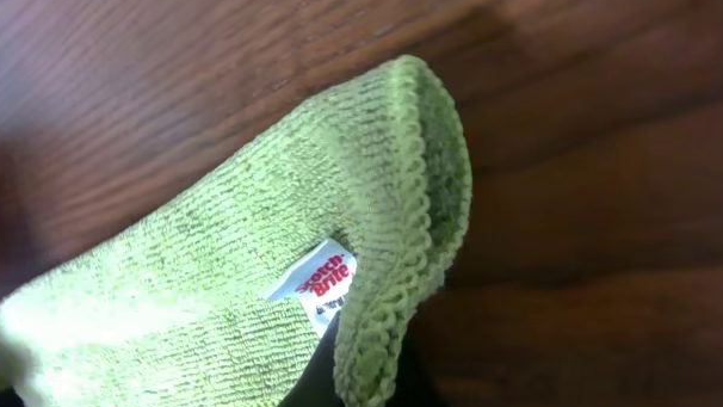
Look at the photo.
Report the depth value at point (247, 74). Maybe 12.4 cm.
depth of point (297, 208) The depth is 10.8 cm.
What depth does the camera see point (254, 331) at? It's about 12.0 cm away.
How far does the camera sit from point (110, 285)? 15.2 cm.
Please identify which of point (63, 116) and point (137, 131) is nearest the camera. It's point (137, 131).
